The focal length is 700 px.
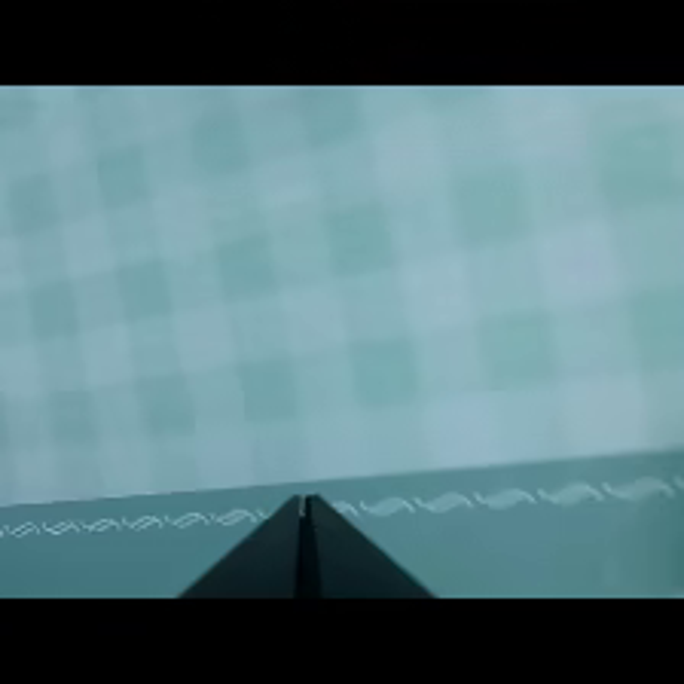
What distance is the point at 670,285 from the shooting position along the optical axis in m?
0.380

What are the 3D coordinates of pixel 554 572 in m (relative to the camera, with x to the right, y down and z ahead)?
(0.149, 0.112, 0.406)

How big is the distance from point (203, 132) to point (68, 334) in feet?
0.576

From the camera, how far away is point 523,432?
410 mm

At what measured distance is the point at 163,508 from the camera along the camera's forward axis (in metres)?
0.494

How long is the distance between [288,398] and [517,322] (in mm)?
151

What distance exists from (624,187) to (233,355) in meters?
0.255

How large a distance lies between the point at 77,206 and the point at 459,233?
0.905ft

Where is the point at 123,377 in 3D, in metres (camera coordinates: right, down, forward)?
(-0.124, -0.002, 0.502)

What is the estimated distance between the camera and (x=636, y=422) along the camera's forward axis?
389 mm

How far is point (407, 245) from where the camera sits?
428mm

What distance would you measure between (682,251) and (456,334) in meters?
0.126

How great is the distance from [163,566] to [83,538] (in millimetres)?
68

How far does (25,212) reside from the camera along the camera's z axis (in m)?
0.527

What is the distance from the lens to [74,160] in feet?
1.671

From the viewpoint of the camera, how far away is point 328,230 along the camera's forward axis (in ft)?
1.463

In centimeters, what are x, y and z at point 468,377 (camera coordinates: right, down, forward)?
(10.3, -0.2, 41.9)

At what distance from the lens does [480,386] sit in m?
0.417
